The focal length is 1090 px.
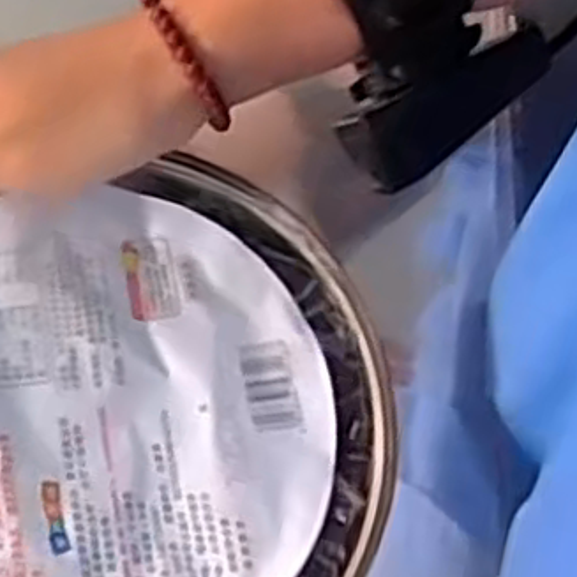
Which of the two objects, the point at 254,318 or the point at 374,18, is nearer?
the point at 374,18

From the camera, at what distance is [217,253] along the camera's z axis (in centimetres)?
37.2

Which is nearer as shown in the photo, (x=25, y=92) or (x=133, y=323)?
(x=25, y=92)

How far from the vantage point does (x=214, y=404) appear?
1.161 feet

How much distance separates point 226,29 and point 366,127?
6.3 centimetres

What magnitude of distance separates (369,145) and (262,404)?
0.092m

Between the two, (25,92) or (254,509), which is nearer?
(25,92)

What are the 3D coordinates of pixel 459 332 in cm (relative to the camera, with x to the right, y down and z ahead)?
(6.7, 1.7, 44.3)

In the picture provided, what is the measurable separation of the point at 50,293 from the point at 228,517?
0.295 ft

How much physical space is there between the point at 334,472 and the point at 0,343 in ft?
0.376

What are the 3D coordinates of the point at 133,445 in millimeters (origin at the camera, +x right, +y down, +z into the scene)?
(-49, 49, 344)

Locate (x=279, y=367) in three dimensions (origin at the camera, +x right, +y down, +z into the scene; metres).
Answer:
(-0.003, 0.026, 0.365)

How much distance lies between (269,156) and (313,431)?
0.598 feet

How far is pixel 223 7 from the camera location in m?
0.318

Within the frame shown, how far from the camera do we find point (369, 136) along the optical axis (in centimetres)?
35.8

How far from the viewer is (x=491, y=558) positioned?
1.438 ft

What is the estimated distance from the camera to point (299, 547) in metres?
0.346

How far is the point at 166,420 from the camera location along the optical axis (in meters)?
0.349

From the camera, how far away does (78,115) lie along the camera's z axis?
0.310 m

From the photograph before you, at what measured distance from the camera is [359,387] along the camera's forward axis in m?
0.372
